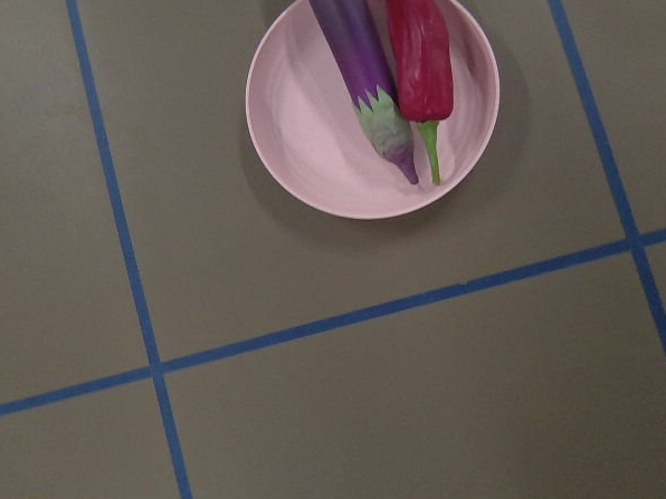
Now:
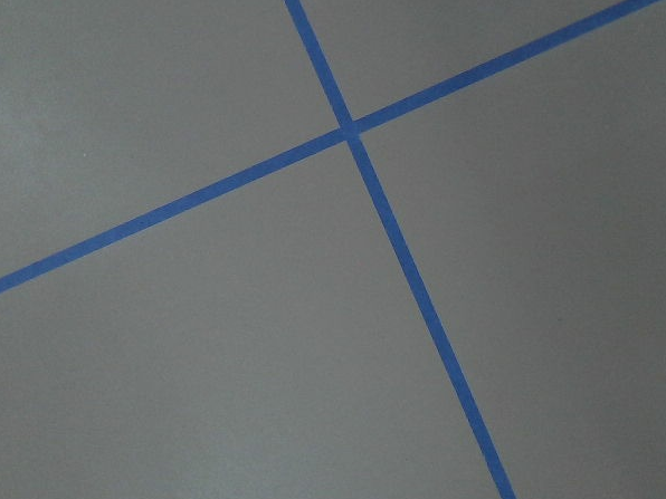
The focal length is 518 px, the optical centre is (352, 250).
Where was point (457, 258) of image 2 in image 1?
[226, 495]
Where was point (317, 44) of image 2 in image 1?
[143, 296]
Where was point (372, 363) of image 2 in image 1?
out of view
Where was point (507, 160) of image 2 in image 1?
[279, 419]
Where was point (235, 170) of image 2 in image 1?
[64, 386]
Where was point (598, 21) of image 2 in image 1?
[369, 315]
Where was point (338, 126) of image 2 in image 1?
[148, 365]
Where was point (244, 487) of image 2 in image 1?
out of view
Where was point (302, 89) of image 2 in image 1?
[125, 331]
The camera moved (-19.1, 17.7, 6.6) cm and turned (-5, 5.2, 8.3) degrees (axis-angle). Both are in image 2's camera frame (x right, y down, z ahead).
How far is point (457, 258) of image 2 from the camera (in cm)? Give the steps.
Same point in image 1: (226, 495)
Lens distortion: small
With the camera's turn undone = (226, 495) rotated by (5, -5.2, -8.3) degrees = (214, 465)
Disparity in x = 214 - 457 = -243 px
Pixels from centre = 214 - 352 = -138 px
Depth = (focal length * move right - pixels from centre * move ahead) / disparity = (518 * (-19.1) - (-138) * 6.6) / (-243) = (-9893.8 - (-910.8)) / (-243) = -8983 / (-243) = 37.0 cm
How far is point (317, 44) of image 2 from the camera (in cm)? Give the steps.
Same point in image 1: (143, 296)
Lens distortion: small
With the camera's turn undone = (143, 296) rotated by (5, -5.2, -8.3) degrees = (94, 286)
Disparity in y = 286 - 44 = 242 px
Pixels from centre = 286 - 250 = 36 px
Depth = (focal length * move down - pixels from centre * move ahead) / disparity = (518 * 17.7 - 36 * 6.6) / 242 = (9168.6 - 237.6) / 242 = 8931 / 242 = 36.9 cm
